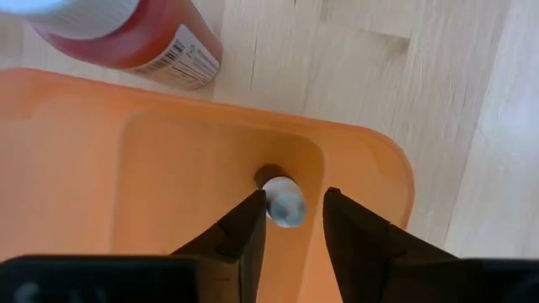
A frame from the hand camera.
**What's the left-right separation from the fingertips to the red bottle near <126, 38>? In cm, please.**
left: 4 cm

